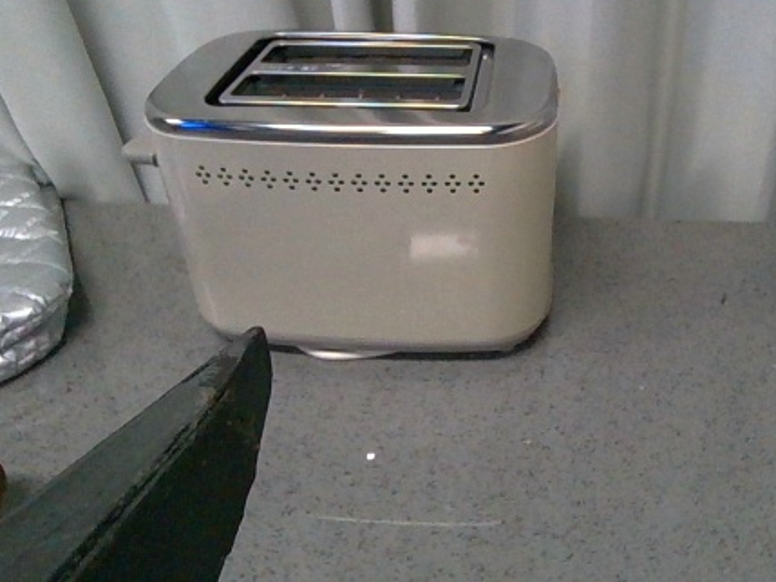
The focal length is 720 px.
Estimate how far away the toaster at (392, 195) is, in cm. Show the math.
Real size ≈ 23.2 cm
Edges: (169, 195), (552, 195)
Apparent size = 552 − 169 = 383 px
Depth = focal length × real size ÷ apparent size = 720 × 23.2 ÷ 383 = 43.6 cm
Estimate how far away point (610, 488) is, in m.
0.403
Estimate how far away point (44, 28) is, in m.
0.576
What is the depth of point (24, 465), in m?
0.422
